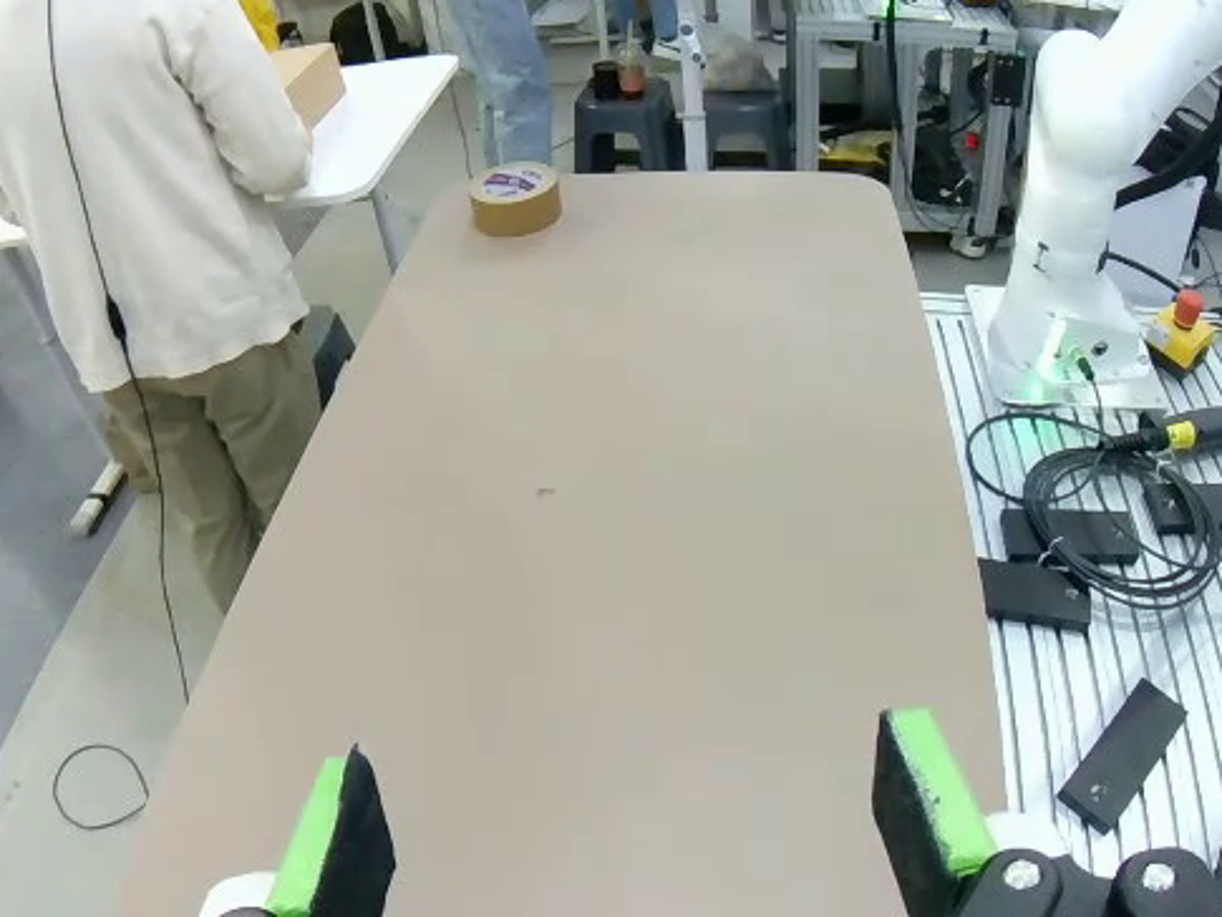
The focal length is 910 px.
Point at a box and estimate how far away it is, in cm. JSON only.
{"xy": [308, 69], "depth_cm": 137.6}
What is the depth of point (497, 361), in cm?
90.8
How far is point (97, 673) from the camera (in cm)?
182.4
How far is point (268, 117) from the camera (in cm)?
102.8
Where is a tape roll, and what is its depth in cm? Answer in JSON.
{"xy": [515, 197], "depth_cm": 105.4}
